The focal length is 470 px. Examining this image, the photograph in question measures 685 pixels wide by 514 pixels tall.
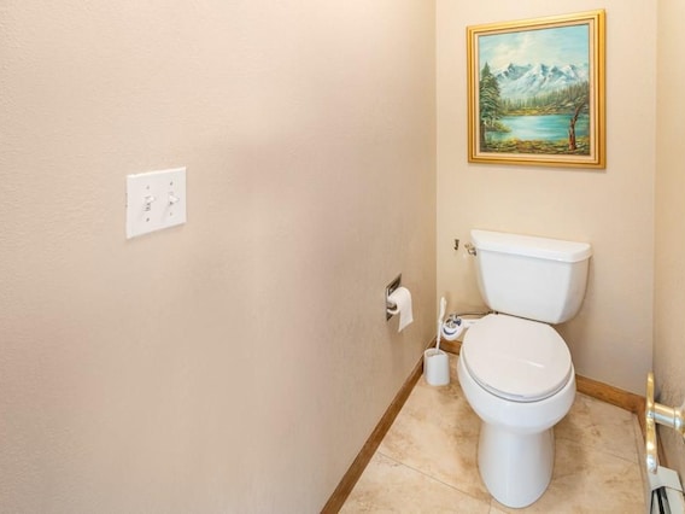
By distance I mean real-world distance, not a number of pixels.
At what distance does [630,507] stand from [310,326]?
125 centimetres

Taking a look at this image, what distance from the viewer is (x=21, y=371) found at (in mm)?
666

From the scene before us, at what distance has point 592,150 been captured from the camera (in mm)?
2009

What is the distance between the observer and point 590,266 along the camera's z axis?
2091 millimetres

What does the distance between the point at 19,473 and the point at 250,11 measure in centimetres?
95

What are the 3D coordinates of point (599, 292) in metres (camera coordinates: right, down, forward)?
(1.15, 0.16, 2.11)

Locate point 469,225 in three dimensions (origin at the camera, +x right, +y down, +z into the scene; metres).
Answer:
(0.63, -0.16, 2.35)

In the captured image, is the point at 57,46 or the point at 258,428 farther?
the point at 258,428

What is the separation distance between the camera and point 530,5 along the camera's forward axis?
6.78 ft

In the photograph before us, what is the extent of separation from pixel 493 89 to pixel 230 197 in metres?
1.63

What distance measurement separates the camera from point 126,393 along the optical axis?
0.83 m

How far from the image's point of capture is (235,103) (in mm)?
1005

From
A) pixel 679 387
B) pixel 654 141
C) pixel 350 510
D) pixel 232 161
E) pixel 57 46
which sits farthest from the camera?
pixel 654 141

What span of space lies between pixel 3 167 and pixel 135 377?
0.41 meters

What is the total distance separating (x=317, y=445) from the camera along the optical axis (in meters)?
1.45

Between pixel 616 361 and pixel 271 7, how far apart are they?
2.02m

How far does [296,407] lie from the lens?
4.32 ft

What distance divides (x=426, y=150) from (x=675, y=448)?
1.48 metres

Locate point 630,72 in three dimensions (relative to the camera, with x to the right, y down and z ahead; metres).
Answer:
(1.16, -0.74, 1.91)

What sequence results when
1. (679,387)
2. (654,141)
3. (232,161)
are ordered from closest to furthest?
(232,161), (679,387), (654,141)

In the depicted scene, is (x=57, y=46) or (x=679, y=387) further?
(x=679, y=387)

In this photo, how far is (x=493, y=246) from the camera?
206 cm

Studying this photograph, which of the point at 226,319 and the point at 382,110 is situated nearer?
the point at 226,319
